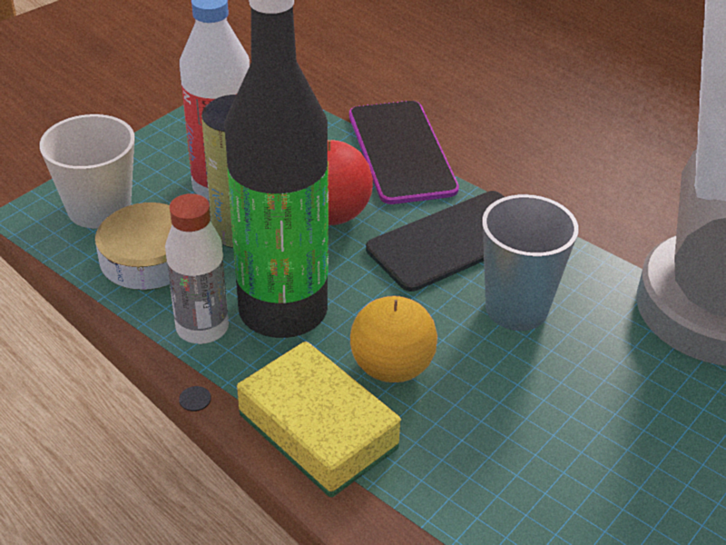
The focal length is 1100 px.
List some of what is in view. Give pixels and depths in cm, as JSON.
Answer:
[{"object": "coin", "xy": [194, 399], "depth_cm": 85.0}, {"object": "sponge", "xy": [318, 418], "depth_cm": 79.5}]

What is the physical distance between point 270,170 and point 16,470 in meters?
1.154

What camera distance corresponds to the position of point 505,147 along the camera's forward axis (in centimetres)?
111.1

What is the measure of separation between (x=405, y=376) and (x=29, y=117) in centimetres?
53.2

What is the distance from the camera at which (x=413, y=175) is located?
3.471 ft

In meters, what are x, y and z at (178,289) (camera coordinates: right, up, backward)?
(-0.145, -0.013, -0.861)

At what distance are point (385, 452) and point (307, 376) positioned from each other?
8.2 centimetres

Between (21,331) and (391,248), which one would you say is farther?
(21,331)

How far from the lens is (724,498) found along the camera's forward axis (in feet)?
2.602

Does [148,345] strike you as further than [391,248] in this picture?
No

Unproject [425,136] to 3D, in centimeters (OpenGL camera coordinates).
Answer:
(6.3, 13.7, -110.7)

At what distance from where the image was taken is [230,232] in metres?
0.968

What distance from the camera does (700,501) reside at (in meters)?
0.790

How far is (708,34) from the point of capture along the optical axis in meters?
0.763

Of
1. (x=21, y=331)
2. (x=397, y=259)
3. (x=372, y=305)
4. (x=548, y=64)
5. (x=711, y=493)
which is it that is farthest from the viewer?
(x=21, y=331)

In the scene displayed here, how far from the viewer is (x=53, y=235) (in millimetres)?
993

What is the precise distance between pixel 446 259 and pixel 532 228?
0.089 metres

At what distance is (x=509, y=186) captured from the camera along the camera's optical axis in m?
1.063
